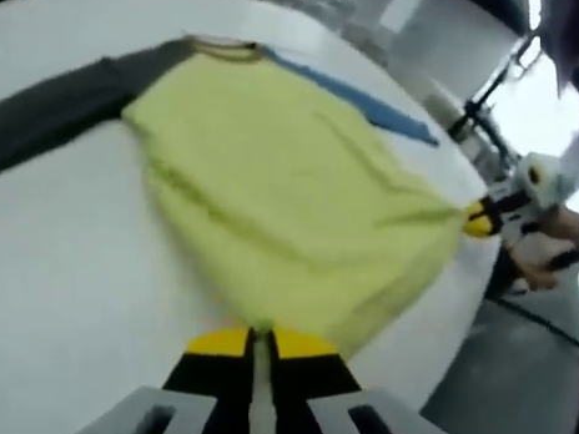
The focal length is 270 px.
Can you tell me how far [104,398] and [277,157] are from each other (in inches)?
8.87

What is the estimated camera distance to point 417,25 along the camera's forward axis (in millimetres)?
3338

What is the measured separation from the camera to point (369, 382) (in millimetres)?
159

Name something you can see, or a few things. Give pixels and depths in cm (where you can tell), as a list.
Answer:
- white round table [11,286]
- yellow long-sleeved shirt [286,186]: 21.9 cm

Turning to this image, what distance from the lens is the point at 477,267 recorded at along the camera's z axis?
13.07 inches

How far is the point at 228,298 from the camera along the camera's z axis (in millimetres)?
145

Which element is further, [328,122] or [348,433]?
[328,122]

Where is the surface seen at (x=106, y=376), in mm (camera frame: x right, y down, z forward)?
(-90, 82, 92)

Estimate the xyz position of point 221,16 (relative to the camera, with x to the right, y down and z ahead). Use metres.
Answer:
(-0.145, -0.473, 0.480)

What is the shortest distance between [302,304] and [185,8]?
0.664 meters

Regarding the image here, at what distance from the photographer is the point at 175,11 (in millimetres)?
406

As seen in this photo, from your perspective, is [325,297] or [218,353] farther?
[325,297]

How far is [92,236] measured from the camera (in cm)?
12.8

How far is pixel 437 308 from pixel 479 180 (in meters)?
0.606

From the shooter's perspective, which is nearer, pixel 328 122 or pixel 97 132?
pixel 97 132

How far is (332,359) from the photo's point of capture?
0.084 metres

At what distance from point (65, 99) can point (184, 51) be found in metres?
0.184

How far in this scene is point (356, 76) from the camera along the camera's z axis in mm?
572
